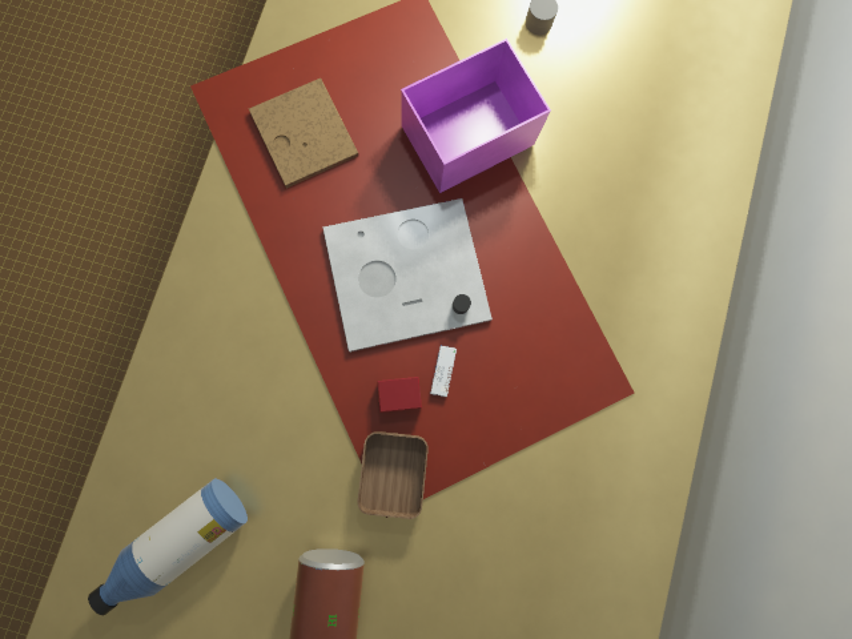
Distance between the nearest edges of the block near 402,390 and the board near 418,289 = 4 cm
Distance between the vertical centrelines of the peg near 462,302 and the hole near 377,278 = 11 cm
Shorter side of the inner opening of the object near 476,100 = 10 cm
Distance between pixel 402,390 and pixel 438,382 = 5 cm
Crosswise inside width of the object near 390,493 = 7 cm
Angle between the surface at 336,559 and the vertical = 2°
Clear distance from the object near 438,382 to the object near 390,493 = 5 cm
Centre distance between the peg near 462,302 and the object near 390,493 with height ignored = 22 cm
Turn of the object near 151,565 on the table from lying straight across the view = 38°
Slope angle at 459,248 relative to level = 0°
